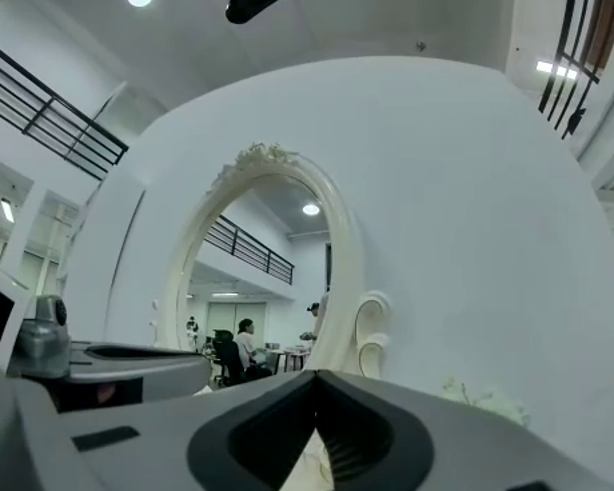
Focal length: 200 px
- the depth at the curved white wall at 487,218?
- about 11.4 in
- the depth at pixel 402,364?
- about 9.7 in
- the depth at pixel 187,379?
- about 4.3 in
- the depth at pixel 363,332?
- about 10.3 in
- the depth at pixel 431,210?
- about 13.2 in
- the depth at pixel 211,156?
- about 30.7 in
